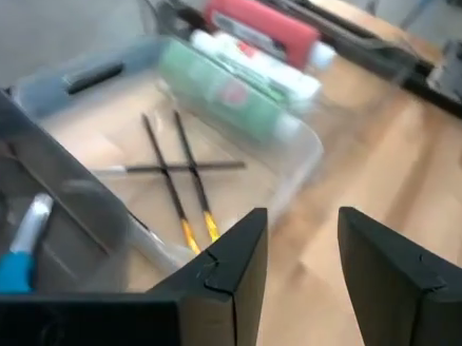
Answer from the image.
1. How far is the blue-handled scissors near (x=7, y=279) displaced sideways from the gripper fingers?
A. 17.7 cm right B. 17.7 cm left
B.
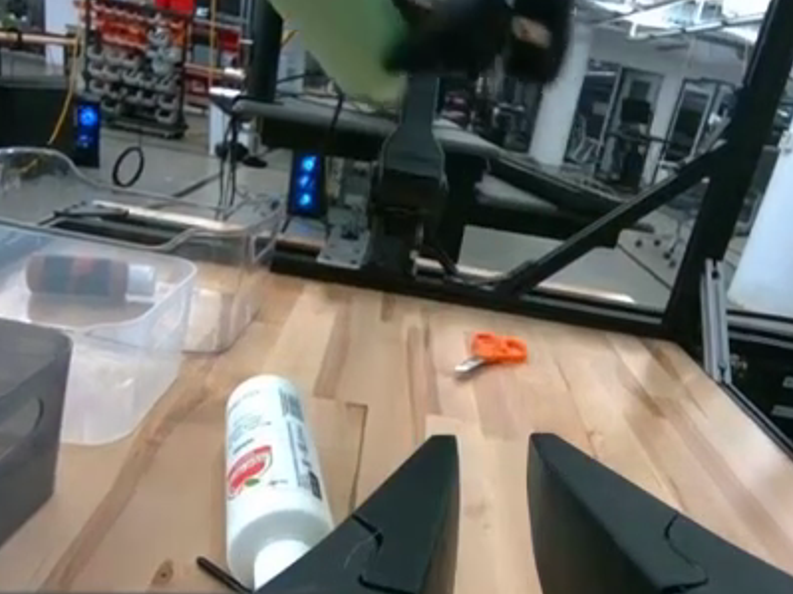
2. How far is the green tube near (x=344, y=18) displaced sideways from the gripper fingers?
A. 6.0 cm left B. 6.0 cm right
A.
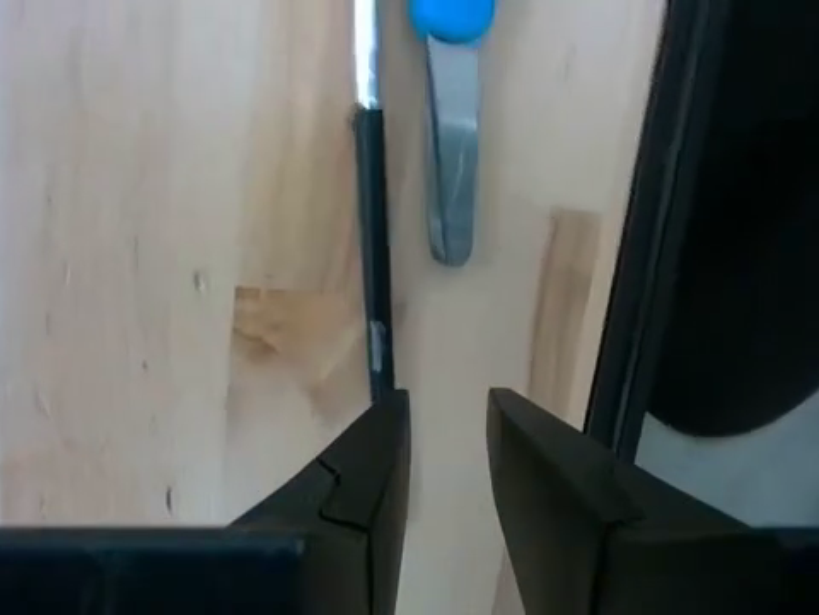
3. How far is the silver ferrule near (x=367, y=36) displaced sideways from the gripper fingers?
1.7 cm left
